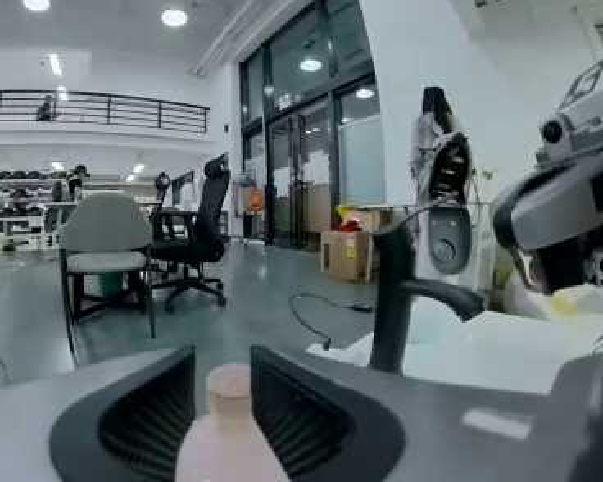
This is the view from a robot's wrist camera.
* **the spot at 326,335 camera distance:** 1.395 metres
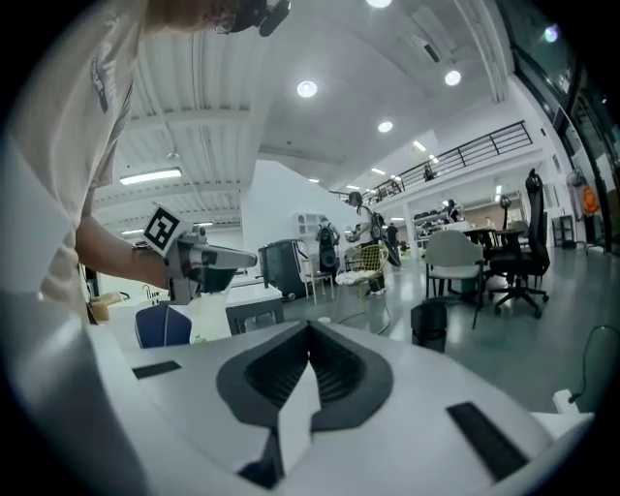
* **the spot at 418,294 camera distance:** 1.700 metres
